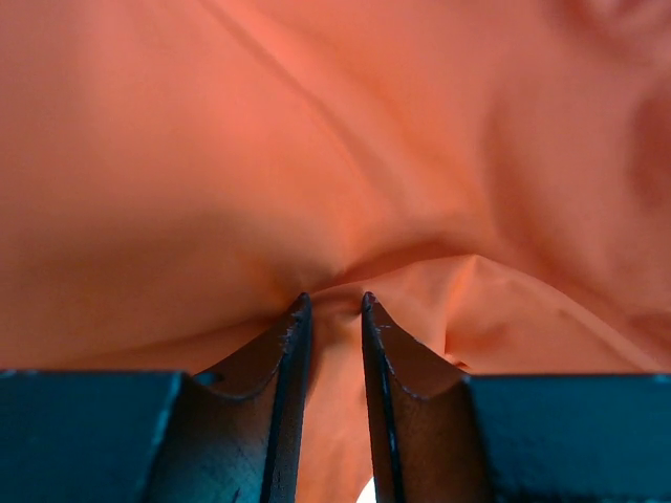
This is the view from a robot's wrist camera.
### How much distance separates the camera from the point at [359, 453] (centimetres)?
That's 16.6 centimetres.

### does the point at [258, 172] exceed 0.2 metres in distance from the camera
no

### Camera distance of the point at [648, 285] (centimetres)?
Roughly 21.0 centimetres from the viewpoint.

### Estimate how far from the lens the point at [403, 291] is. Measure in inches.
Roughly 6.5 inches.

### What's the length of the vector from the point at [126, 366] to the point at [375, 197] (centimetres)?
~10.6 centimetres

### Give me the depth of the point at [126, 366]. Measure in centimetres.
It's 13.0 centimetres away.

